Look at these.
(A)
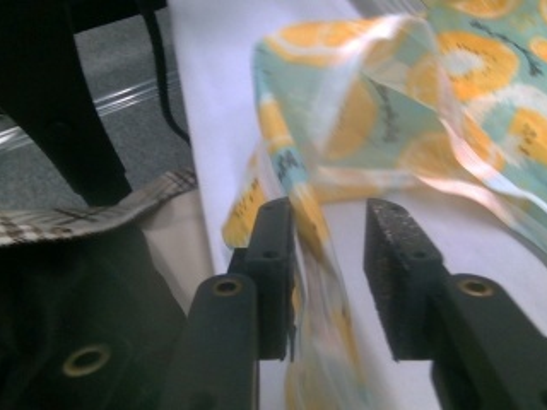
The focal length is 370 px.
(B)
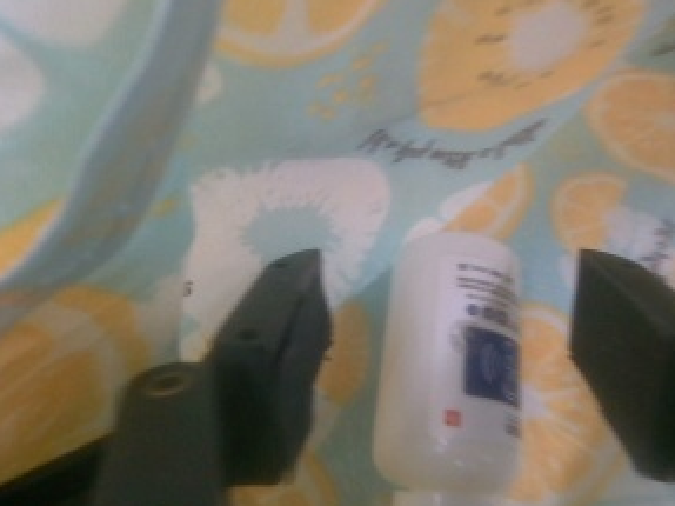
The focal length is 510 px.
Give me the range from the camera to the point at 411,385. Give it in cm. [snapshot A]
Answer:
12.5
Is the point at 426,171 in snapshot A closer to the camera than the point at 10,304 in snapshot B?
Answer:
Nope.
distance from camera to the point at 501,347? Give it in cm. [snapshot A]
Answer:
5.1
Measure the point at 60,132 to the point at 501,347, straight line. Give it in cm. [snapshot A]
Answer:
46.2
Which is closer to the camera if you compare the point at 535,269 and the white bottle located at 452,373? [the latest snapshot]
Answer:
white bottle located at 452,373
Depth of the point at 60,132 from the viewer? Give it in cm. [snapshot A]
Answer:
41.7
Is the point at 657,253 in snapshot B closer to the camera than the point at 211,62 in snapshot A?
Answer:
Yep.
